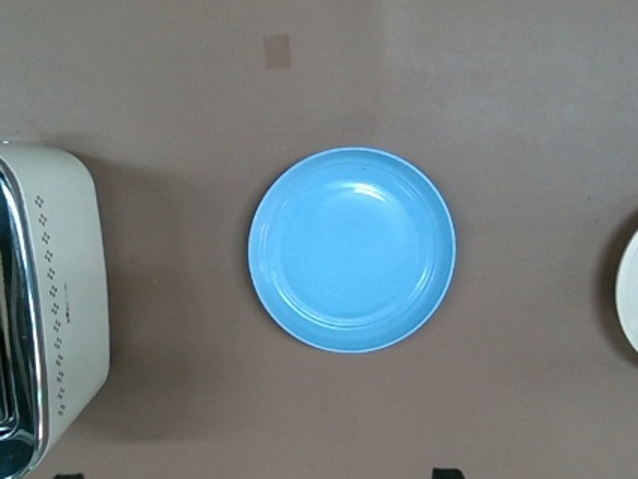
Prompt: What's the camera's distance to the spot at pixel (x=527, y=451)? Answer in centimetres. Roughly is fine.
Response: 62

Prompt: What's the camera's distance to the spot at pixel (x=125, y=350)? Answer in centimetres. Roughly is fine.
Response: 58

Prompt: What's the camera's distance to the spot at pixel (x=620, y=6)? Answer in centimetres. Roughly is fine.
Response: 57

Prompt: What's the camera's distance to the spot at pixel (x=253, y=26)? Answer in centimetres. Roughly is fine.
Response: 55

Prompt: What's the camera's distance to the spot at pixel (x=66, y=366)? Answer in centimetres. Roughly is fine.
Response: 44

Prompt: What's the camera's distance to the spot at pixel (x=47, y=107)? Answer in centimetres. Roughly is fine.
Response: 55

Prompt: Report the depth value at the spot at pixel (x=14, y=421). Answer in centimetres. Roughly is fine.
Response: 40

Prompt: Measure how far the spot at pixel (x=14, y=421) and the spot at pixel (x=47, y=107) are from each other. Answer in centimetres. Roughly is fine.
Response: 29

